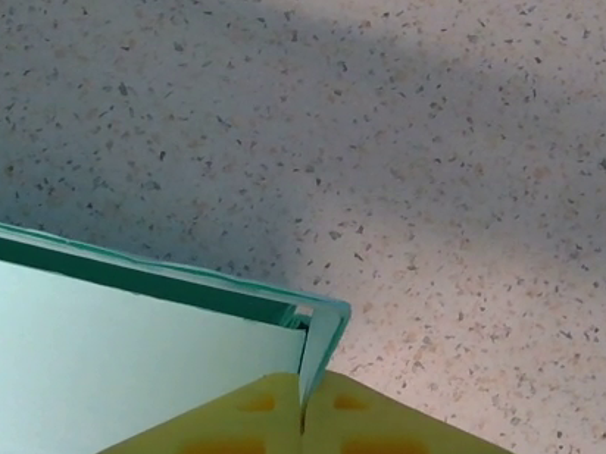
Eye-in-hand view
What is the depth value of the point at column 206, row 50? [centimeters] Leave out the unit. 21.7
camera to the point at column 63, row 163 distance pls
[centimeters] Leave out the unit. 21.3
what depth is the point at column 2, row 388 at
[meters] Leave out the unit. 0.112
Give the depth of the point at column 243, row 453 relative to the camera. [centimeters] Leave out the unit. 7.1
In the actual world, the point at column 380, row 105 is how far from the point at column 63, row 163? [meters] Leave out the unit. 0.122
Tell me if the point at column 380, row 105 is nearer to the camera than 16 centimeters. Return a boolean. False
